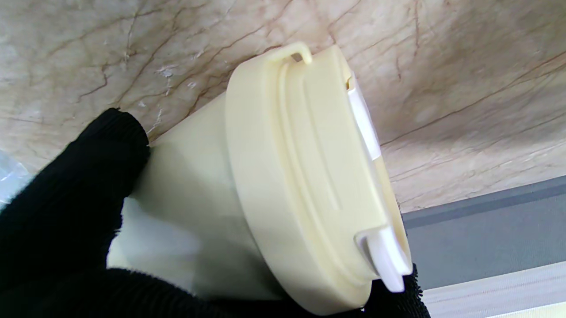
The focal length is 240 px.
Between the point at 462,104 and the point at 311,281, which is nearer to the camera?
the point at 311,281

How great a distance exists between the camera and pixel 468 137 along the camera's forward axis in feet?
0.573

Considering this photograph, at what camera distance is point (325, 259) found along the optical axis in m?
0.066

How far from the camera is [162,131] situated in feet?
0.399

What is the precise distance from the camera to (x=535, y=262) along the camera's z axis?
0.771 feet

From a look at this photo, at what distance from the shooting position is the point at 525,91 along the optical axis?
142 millimetres

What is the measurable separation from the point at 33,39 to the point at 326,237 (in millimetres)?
114

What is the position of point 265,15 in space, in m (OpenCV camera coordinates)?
(-0.004, -0.054, 0.085)

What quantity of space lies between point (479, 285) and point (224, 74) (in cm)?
30.0

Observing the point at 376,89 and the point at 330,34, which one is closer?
the point at 330,34

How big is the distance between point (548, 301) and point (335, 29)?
31.0 centimetres

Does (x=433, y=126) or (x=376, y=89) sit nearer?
(x=376, y=89)

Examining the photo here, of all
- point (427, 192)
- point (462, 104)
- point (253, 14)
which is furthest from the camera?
point (427, 192)

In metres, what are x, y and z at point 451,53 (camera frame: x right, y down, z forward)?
(0.081, -0.053, 0.111)

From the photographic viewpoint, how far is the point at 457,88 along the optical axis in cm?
13.1

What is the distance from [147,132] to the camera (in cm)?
12.0

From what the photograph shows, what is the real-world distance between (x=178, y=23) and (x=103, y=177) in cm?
5.7

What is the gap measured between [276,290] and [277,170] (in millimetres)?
40

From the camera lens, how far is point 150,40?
0.282 feet

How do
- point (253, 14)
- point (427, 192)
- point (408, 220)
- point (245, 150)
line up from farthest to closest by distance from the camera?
point (408, 220) > point (427, 192) > point (253, 14) > point (245, 150)

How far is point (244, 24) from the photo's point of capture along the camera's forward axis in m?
0.087

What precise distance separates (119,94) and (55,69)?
2.1 centimetres

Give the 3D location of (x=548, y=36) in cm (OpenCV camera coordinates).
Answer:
(12.9, -6.2, 11.1)
